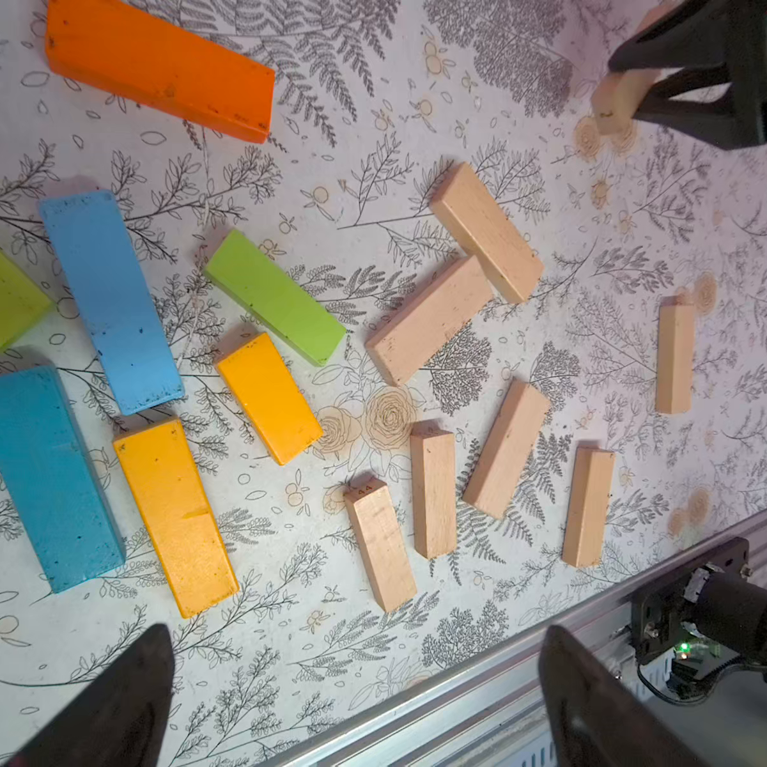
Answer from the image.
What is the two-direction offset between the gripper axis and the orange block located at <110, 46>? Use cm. Left: 10.2 cm; up: 12.9 cm.
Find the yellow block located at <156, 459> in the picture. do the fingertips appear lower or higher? Lower.
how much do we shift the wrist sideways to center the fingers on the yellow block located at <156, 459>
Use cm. Left: 9.4 cm.
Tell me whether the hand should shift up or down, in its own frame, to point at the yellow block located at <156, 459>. Down.
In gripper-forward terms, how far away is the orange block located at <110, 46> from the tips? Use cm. 15.6 cm.
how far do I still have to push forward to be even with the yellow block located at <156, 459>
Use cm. 10.2 cm.
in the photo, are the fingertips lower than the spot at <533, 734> No.
